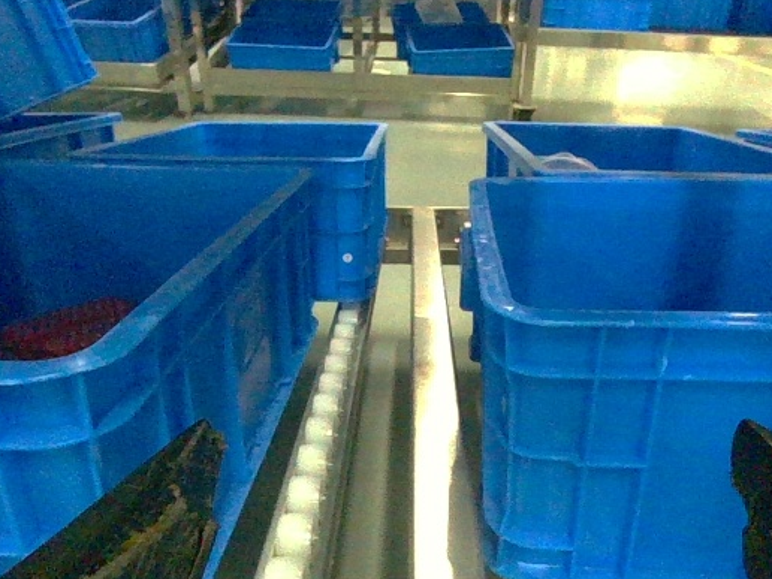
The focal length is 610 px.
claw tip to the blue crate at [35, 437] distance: 0.181 m.
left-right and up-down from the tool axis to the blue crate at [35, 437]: 0.144 m left, 0.074 m down.
